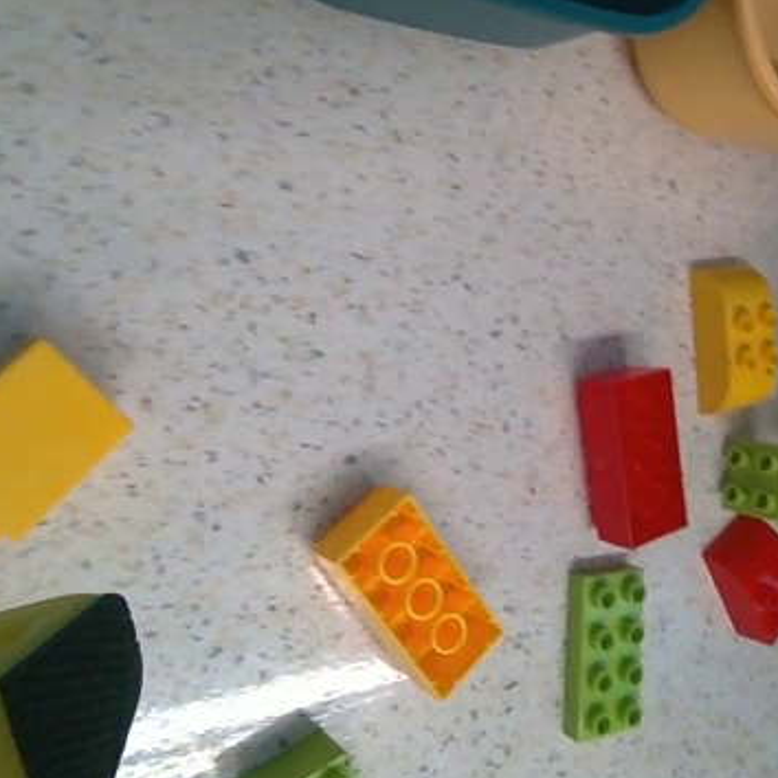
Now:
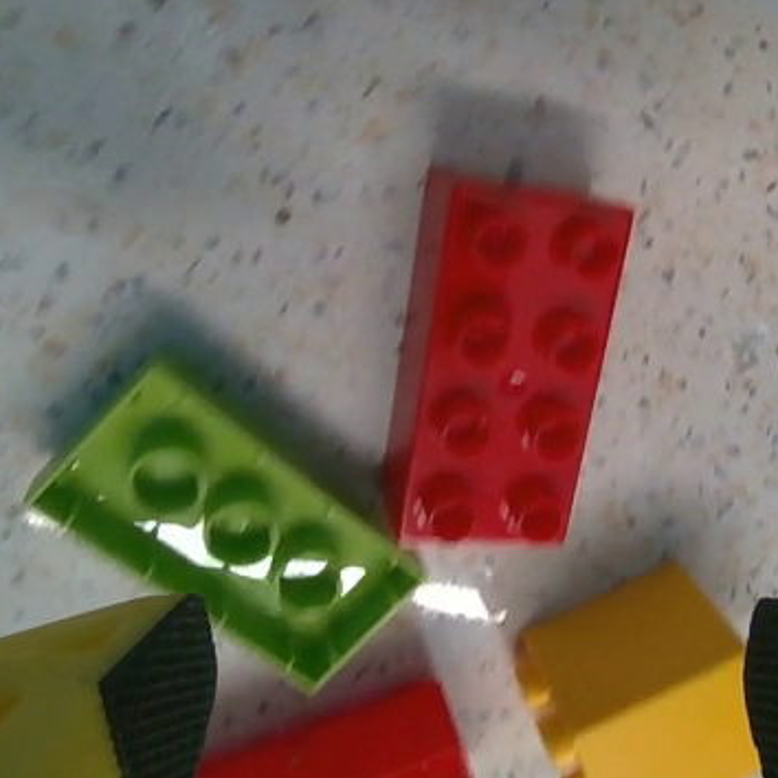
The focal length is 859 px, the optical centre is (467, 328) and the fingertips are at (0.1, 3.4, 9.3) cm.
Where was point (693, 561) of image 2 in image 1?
[48, 333]
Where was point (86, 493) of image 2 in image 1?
out of view
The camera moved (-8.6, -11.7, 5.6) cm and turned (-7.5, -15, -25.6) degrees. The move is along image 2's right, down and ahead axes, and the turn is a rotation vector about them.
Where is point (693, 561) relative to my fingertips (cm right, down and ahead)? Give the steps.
In image 1: (48, 333)
Lens distortion: small
Without the rotation = (48, 333) rotated by (7.5, 15, 25.6) degrees = (348, 104)
Shift in y = 104 - 561 = -457 px
Pixels from centre = 104 - 328 = -224 px
Depth = (focal length * move down - pixels from centre * move ahead) / shift = (859 * (-11.7) - (-224) * 5.6) / (-457) = (-10050.3 - (-1254.4)) / (-457) = -8795.9 / (-457) = 19.2 cm
Right of the camera = (x - centre x) * depth / focal length = (693 - 467) * 19.2 / 859 = 5.1 cm
Down from the camera = (y - centre y) * depth / focal length = (561 - 328) * 19.2 / 859 = 5.2 cm
From the fingertips = (right, down, depth) - fingertips = (5.1, 5.2, 19.2) - (0.1, 3.4, 9.3) = (5.0, 1.8, 9.9) cm
Would closing now pinch that exact spot? no
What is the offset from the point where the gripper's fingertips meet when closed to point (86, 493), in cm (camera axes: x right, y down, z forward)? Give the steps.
In image 1: out of view, so can't triangulate
Depth by eye ~ 14.1 cm
Right of the camera = (x - centre x) * depth / focal length = (86 - 467) * 14.1 / 859 = -6.3 cm
Down from the camera = (y - centre y) * depth / focal length = (493 - 328) * 14.1 / 859 = 2.7 cm
From the fingertips = (right, down, depth) - fingertips = (-6.3, 2.7, 14.1) - (0.1, 3.4, 9.3) = (-6.4, -0.7, 4.8) cm
Would closing now pinch that exact spot? no
